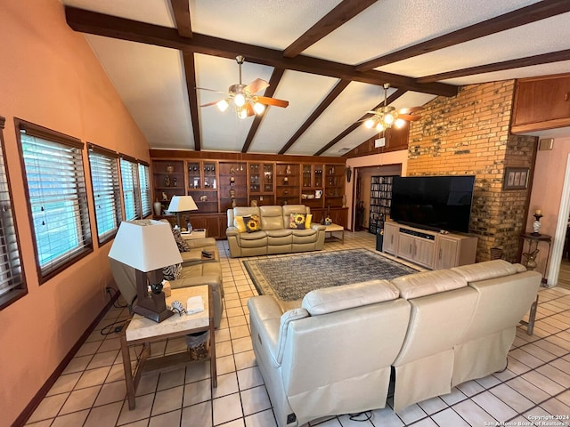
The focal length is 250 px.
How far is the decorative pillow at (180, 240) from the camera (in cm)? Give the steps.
Endpoints: (174, 228), (184, 252)
True size: about 36.6 cm
Apparent size = sqrt((184 - 174)^2 + (252 - 228)^2) = 26 px
Depth = focal length * true size / apparent size = 250 * 36.6 / 26 = 351.9 cm
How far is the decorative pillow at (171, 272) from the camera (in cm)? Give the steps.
Endpoints: (162, 271), (181, 271)
True size: about 20.3 cm
Apparent size = 181 - 162 = 19 px
Depth = focal length * true size / apparent size = 250 * 20.3 / 19 = 267.1 cm
